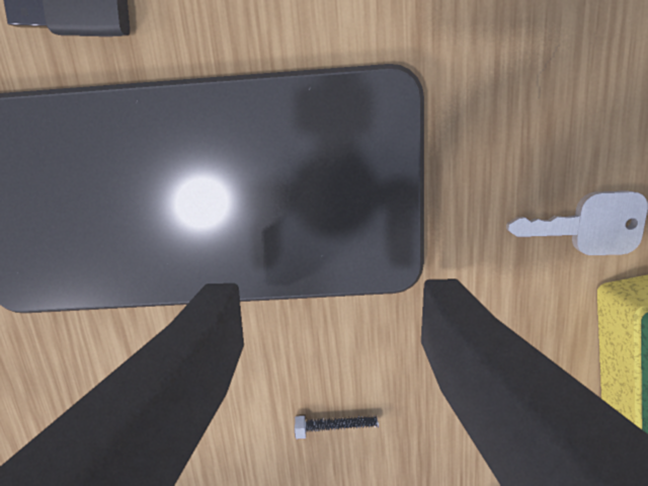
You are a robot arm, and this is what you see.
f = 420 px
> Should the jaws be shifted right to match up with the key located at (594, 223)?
yep
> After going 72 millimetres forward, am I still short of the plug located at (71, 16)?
nope
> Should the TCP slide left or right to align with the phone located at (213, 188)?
left
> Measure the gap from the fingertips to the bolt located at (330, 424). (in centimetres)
7.0 centimetres
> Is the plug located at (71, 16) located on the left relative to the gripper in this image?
yep
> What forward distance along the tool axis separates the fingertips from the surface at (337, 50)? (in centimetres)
4.0 centimetres
